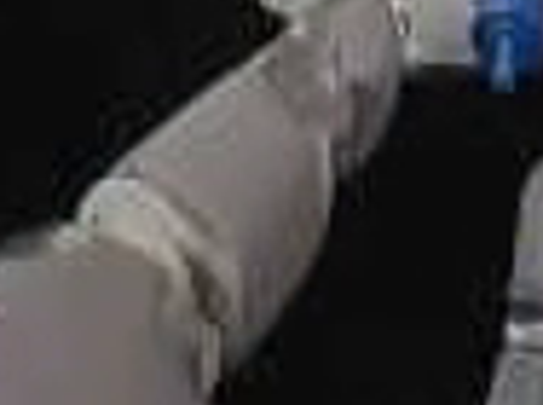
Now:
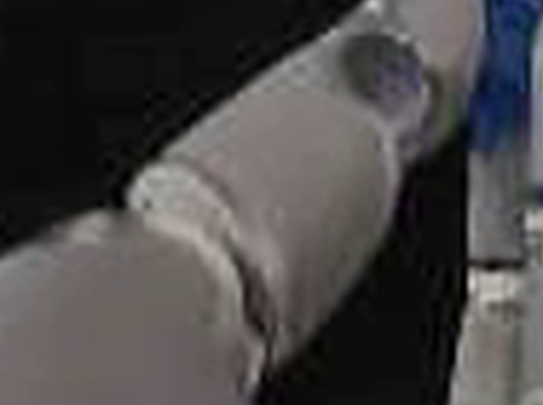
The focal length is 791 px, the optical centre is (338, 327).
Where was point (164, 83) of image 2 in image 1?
[173, 2]
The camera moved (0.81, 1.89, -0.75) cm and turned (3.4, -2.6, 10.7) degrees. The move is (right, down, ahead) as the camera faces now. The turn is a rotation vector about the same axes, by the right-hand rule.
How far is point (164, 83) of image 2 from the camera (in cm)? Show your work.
Same point in image 1: (173, 2)
Lens distortion: too large to triangulate
Estimated depth ≈ 90.3 cm
